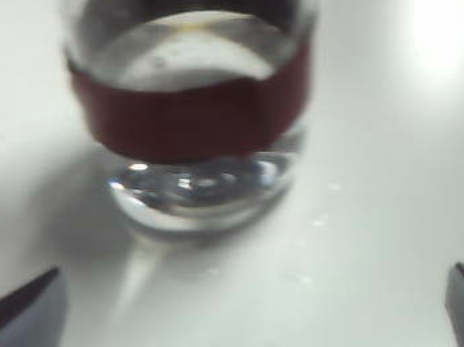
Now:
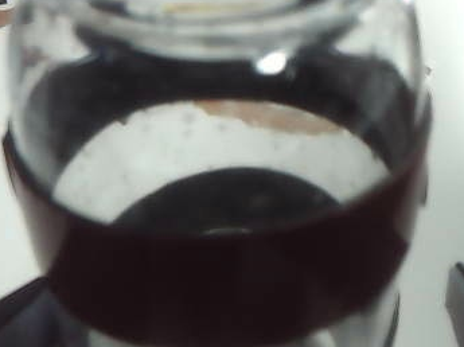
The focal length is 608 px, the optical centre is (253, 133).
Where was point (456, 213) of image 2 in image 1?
[380, 26]
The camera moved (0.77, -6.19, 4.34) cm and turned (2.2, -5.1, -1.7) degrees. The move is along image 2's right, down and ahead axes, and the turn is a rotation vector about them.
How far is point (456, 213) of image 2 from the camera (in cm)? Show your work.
Same point in image 1: (380, 26)
Lens distortion: small
With the camera's turn undone = (380, 26) rotated by (-2.2, 5.1, 1.7) degrees = (440, 52)
Disparity in y = 52 - 213 = -161 px
Pixels from centre = 52 - 133 = -81 px
Depth = (focal length × move down - pixels from centre × move ahead) / disparity = (608 × (-6.19) - (-81) × 4.34) / (-161) = (-3763.52 - (-351.54)) / (-161) = -3411.98 / (-161) = 21.2 cm
